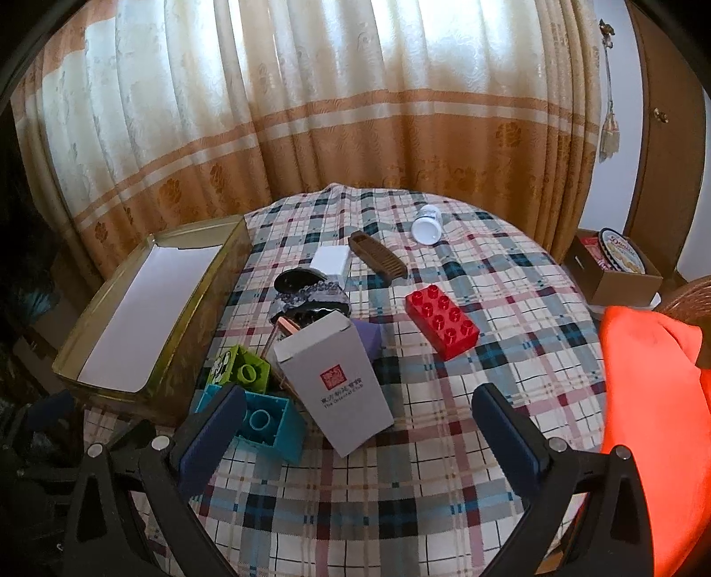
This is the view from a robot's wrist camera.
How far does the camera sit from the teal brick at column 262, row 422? ~14.2 centimeters
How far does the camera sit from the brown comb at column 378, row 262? ~27.8 centimeters
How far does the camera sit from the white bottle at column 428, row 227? ~29.4 centimeters
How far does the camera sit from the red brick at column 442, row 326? ~19.6 centimeters
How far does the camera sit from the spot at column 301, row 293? ~23.1 centimeters
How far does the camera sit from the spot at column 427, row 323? ~20.4 centimeters
